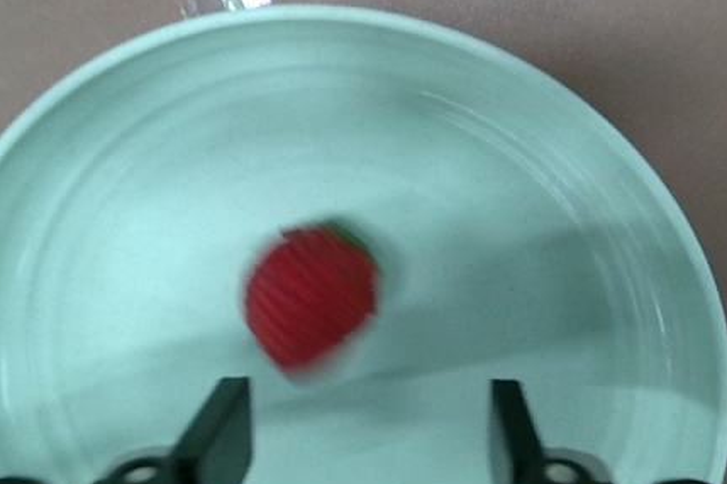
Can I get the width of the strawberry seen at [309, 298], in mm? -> 35 millimeters
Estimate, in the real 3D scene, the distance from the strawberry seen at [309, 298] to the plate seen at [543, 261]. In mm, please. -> 60 millimeters
